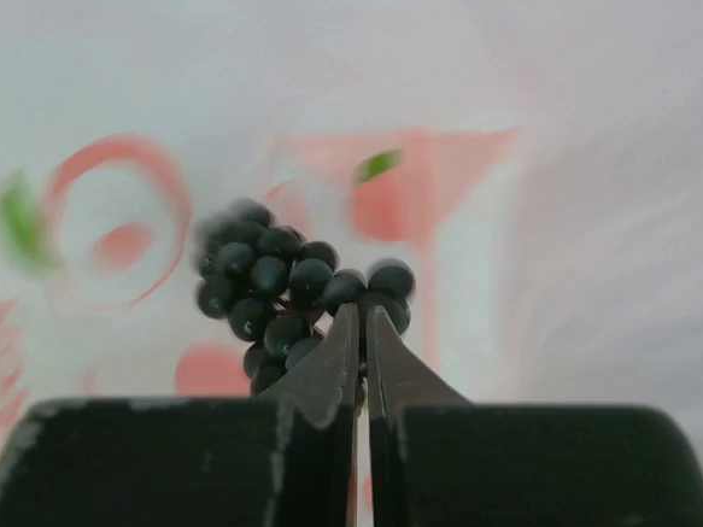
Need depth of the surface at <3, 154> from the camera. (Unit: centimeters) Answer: 27.1 centimeters.
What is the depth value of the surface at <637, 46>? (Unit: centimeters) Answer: 35.2 centimeters.
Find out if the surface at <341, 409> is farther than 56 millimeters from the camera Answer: Yes.
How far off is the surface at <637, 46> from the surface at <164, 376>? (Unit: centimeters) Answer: 41.7 centimeters.
